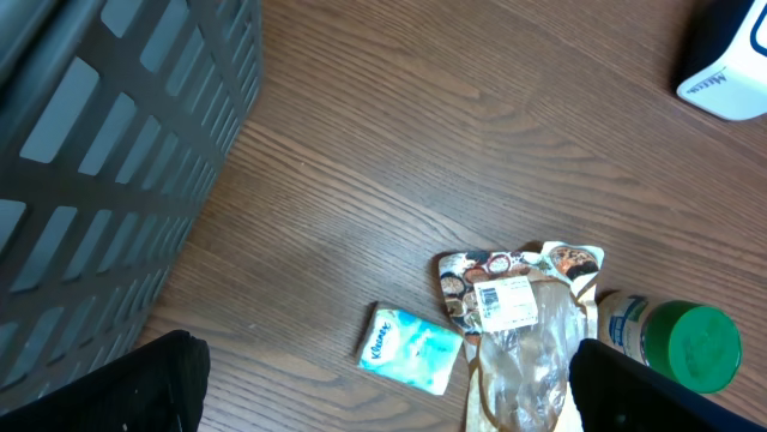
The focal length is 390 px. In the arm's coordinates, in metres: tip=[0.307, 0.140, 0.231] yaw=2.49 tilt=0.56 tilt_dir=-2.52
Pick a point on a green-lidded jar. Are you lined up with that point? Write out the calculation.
Green-lidded jar: at (677, 335)
Spot straight below the gripper: (332, 279)
Error right in the picture ~ 0.252 m
Error up in the picture ~ -0.037 m
Picture right, in the arm's axes = (cos(yaw), sin(yaw)) = (cos(2.49), sin(2.49)) = (-0.795, 0.606)
Picture up, in the arm's axes = (-sin(yaw), cos(yaw)) = (-0.606, -0.795)
Move = error right * picture right + error up * picture up = 0.252 * (-0.795, 0.606) + (-0.037) * (-0.606, -0.795) = (-0.178, 0.182) m
New position = tip + move = (0.307, 0.140) + (-0.178, 0.182) = (0.129, 0.322) m
Length of the move = sqrt((-0.178)**2 + 0.182**2) = 0.255 m
Lined up (within 0.02 m)? 0.255 >= 0.02, so no
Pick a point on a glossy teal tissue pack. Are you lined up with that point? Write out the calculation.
Glossy teal tissue pack: at (409, 348)
Spot straight below the gripper: (332, 279)
Error right in the picture ~ 0.060 m
Error up in the picture ~ -0.052 m
Picture right, in the arm's axes = (cos(yaw), sin(yaw)) = (cos(2.49), sin(2.49)) = (-0.795, 0.606)
Picture up, in the arm's axes = (-sin(yaw), cos(yaw)) = (-0.606, -0.795)
Move = error right * picture right + error up * picture up = 0.060 * (-0.795, 0.606) + (-0.052) * (-0.606, -0.795) = (-0.016, 0.078) m
New position = tip + move = (0.307, 0.140) + (-0.016, 0.078) = (0.291, 0.218) m
Length of the move = sqrt((-0.016)**2 + 0.078**2) = 0.080 m
Lined up (within 0.02 m)? 0.080 >= 0.02, so no
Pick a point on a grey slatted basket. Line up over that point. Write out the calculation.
Grey slatted basket: at (132, 83)
Spot straight below the gripper: (332, 279)
Error right in the picture ~ -0.078 m
Error up in the picture ~ 0.080 m
Picture right, in the arm's axes = (cos(yaw), sin(yaw)) = (cos(2.49), sin(2.49)) = (-0.795, 0.606)
Picture up, in the arm's axes = (-sin(yaw), cos(yaw)) = (-0.606, -0.795)
Move = error right * picture right + error up * picture up = -0.078 * (-0.795, 0.606) + 0.080 * (-0.606, -0.795) = (0.014, -0.111) m
New position = tip + move = (0.307, 0.140) + (0.014, -0.111) = (0.321, 0.029) m
Length of the move = sqrt(0.014**2 + (-0.111)**2) = 0.112 m
Lined up already (within 0.02 m)? 0.112 >= 0.02, so no
